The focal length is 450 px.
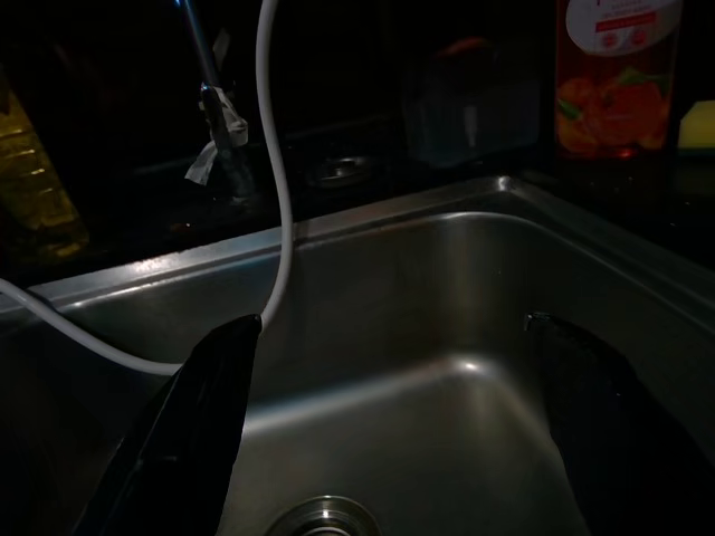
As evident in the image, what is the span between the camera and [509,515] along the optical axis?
38.3 centimetres

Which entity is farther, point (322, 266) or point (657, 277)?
point (322, 266)

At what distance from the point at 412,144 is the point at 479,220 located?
0.12m

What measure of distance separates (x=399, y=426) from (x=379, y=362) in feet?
0.23

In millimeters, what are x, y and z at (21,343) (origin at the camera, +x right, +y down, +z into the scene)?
(-295, 74, 405)

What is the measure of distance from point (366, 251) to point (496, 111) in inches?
7.80

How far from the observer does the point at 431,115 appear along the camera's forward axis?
1.500ft

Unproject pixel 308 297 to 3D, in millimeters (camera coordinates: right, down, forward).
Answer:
(-45, 37, 467)

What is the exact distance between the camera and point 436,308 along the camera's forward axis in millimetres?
490

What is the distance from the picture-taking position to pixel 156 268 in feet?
1.47

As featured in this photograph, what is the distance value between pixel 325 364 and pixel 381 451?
0.355ft

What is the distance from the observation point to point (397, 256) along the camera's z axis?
1.522ft

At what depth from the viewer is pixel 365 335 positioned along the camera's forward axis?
1.627 ft

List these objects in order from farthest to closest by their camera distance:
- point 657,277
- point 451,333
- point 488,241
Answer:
point 451,333, point 488,241, point 657,277

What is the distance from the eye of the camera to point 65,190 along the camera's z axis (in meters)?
0.45

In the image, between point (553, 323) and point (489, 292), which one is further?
point (489, 292)

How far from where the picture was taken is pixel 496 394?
470 mm

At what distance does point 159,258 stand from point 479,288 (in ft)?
1.07

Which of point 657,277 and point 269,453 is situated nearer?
point 657,277

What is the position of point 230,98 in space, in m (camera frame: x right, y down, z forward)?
(-0.121, -0.161, 0.450)

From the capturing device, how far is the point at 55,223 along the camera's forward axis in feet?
1.52

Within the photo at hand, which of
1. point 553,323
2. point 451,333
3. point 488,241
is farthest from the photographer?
point 451,333

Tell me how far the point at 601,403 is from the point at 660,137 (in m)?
0.40
